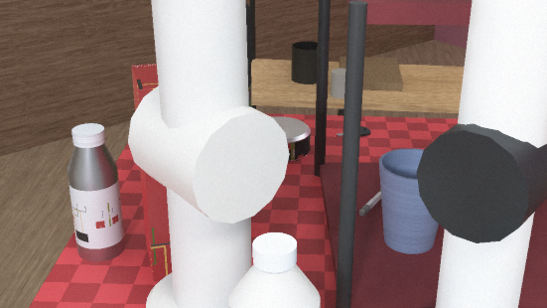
Of pixel (76,197) and pixel (151,152), the one sitting further away is pixel (76,197).
In camera coordinates, the bottle at pixel (95,196) has a depth of 28 inches.
Pixel (505,240) has a depth from the camera of 20 inches.
For pixel (400,184) versus pixel (58,238), the deeper object is pixel (58,238).
From the viewpoint of this photo, pixel (157,200) is 27 inches away.
Along the camera's viewing axis, pixel (419,266) is 28 inches out.
